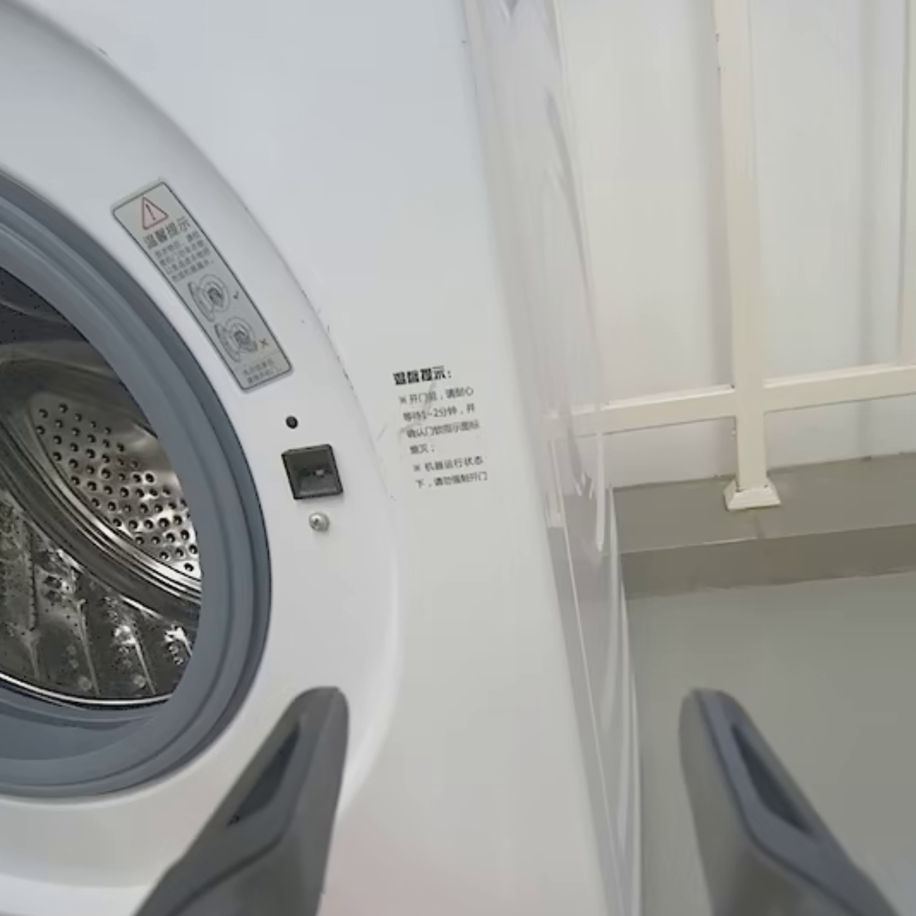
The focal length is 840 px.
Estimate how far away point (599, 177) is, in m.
0.990
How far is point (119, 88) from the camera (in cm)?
28.0
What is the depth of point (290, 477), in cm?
34.5
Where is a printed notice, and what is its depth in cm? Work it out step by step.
Pixel: (155, 220)
Edge pixels: (137, 195), (273, 378)
Span in the image = √((273 − 137)² + (378 − 195)²) = 228 px
Actual span ≈ 8.1 cm
Depth = focal length × actual span / span in the image = 840 × 8.1 / 228 = 29.8 cm
